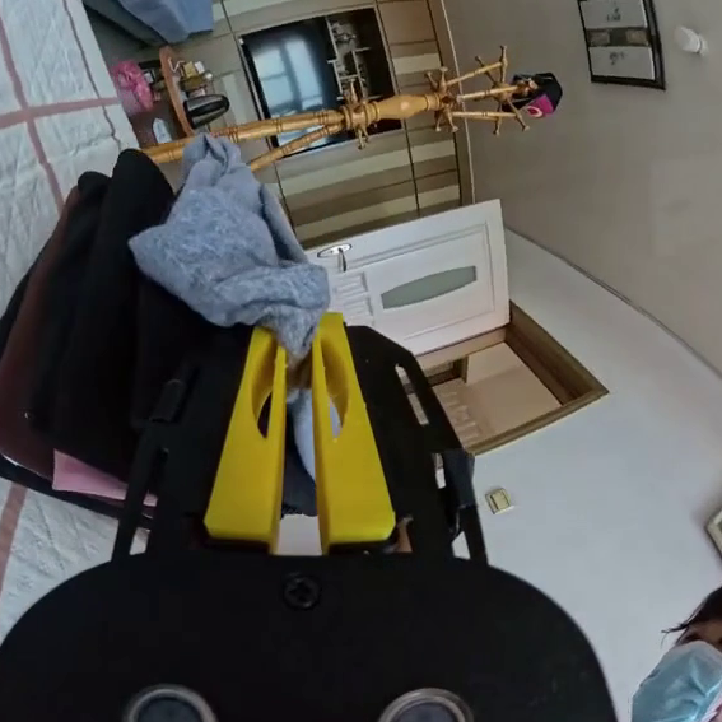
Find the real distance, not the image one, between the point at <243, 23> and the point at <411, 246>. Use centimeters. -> Roughly 297.1cm
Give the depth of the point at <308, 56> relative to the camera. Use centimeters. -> Roughly 291.8cm
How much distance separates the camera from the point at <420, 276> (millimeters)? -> Roughly 2794mm
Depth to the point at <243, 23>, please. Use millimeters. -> Roughly 2465mm
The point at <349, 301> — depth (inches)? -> Roughly 107.2in
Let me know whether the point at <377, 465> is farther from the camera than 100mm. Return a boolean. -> False
